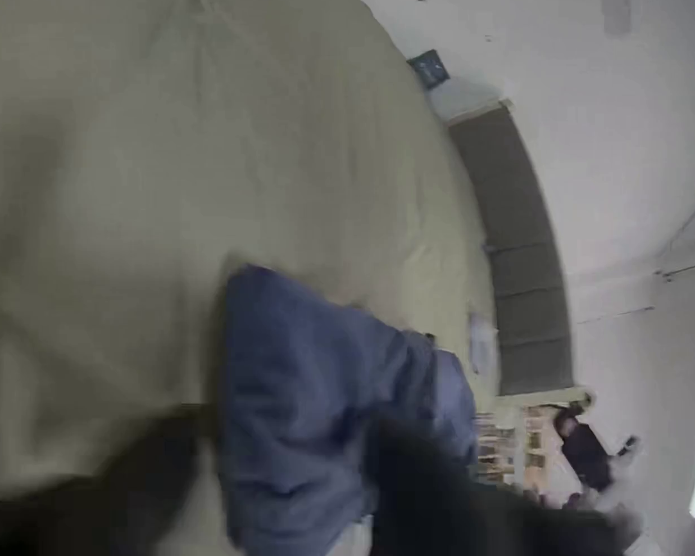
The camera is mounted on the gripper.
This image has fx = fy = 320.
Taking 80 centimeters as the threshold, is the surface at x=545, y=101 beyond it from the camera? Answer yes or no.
yes
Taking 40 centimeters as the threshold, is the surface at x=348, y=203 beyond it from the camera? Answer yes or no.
no
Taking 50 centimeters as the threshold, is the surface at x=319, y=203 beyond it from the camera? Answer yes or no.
no
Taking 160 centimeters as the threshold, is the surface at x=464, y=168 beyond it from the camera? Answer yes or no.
no
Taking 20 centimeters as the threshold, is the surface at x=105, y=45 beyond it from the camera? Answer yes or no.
no
